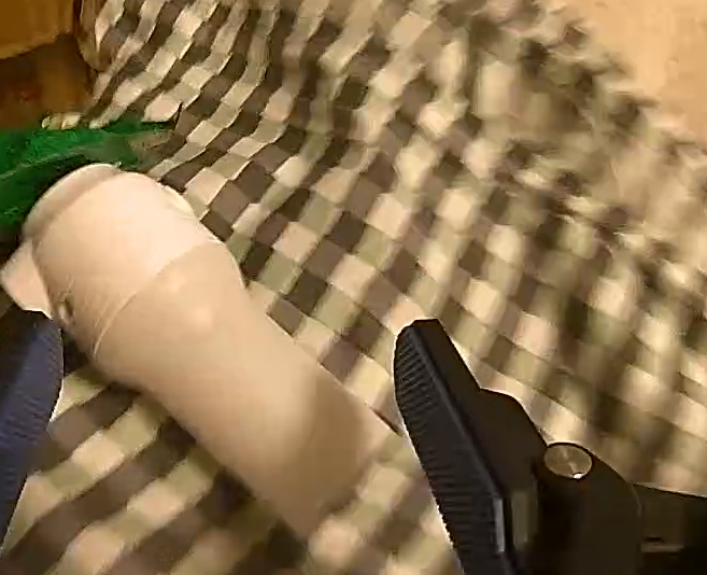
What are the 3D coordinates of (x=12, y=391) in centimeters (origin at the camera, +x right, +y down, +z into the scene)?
(-4.7, 1.7, 8.5)

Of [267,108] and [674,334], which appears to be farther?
[267,108]

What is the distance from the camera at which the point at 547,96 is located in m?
0.202

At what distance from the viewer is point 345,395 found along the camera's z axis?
0.485ft

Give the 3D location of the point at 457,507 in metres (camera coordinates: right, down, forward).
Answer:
(0.015, 0.030, 0.087)

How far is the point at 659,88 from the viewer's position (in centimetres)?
21.2

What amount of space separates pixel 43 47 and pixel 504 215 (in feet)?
0.504

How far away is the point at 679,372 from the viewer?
17.3 centimetres

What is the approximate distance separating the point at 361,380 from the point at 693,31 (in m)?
0.189

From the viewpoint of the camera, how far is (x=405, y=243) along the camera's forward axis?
0.180 metres

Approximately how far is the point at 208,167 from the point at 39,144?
0.176 ft

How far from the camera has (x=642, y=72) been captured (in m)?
0.212

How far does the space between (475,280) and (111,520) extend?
0.378 ft

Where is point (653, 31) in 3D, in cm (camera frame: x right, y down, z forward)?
(11.9, -9.0, 22.3)

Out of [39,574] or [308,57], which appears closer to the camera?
[39,574]

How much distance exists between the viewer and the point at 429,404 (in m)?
0.103

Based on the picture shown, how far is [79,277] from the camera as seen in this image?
0.138 meters

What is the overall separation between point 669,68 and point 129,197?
0.194 m

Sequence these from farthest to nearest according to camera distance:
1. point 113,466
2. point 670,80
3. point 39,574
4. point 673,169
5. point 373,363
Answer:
point 670,80
point 673,169
point 373,363
point 113,466
point 39,574

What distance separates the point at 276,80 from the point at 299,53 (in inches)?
0.49

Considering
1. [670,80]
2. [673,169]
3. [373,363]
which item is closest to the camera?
[373,363]

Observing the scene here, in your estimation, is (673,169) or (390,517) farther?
(673,169)

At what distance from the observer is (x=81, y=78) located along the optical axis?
206 millimetres
